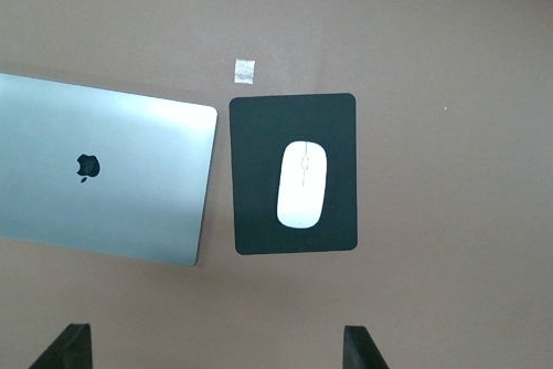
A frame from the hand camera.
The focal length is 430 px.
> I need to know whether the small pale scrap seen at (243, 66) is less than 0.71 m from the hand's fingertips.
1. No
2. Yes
2
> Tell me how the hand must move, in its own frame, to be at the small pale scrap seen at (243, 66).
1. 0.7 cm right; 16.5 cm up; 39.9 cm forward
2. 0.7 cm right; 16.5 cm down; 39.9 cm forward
1
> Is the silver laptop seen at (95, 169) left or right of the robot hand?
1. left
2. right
1
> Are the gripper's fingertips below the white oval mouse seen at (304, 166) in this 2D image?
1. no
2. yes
2
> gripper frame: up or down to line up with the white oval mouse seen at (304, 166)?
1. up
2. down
1
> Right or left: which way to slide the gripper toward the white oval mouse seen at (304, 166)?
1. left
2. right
2
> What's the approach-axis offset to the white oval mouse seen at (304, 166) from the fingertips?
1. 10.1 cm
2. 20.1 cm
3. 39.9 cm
3
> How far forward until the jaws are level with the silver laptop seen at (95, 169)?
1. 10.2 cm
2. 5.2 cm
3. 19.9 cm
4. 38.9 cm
4
